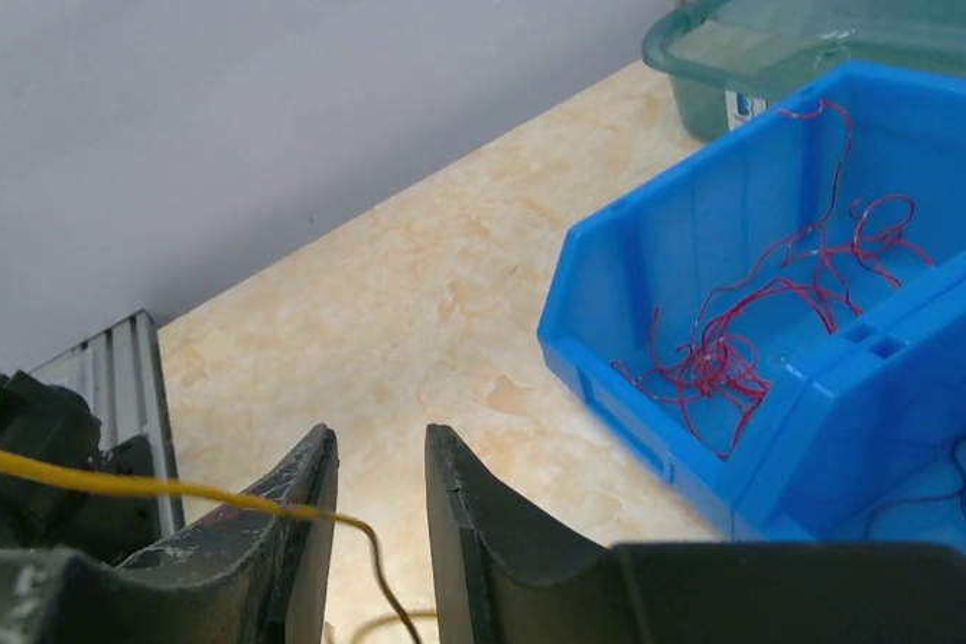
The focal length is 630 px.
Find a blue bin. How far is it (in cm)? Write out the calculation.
Location: (669, 244)
Endpoints: (649, 465), (897, 69)
Size in pixels = sqrt((897 - 649)^2 + (465 - 69)^2) = 467 px
Real size ≈ 25.8 cm
Distance = focal length * real size / size in pixels = 630 * 25.8 / 467 = 34.8 cm
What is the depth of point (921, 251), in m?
0.368
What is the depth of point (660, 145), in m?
0.568
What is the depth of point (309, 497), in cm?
10.3
